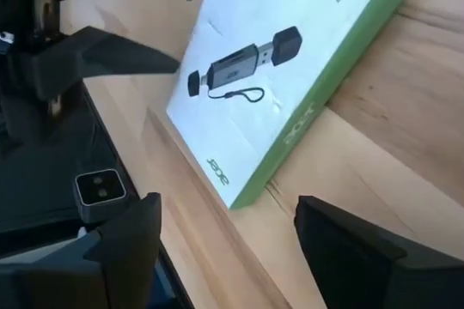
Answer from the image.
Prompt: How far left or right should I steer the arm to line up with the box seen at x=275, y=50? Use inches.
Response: 0.7 in right

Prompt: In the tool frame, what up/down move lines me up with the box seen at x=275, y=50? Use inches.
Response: 2.2 in up

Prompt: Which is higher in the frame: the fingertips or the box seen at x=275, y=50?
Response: the box seen at x=275, y=50

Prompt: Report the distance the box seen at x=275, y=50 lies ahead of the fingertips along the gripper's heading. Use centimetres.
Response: 2.3 cm

